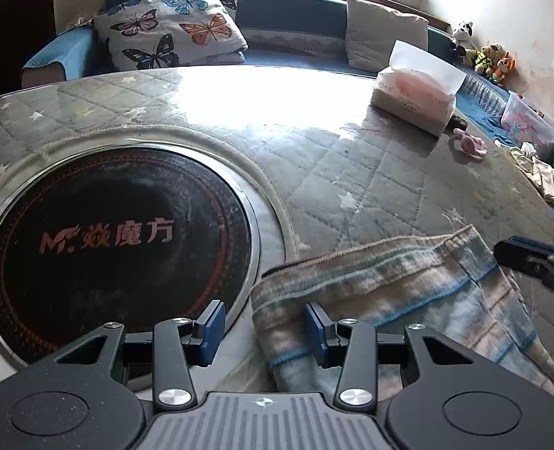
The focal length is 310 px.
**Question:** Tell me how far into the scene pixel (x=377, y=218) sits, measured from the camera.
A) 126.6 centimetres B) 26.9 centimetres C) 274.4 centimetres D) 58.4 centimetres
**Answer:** B) 26.9 centimetres

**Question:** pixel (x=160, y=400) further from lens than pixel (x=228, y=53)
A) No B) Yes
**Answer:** A) No

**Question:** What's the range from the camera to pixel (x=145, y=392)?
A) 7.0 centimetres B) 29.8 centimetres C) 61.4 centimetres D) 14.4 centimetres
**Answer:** D) 14.4 centimetres

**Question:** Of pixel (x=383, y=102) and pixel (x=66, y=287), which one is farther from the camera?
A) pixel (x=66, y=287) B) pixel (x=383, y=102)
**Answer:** B) pixel (x=383, y=102)

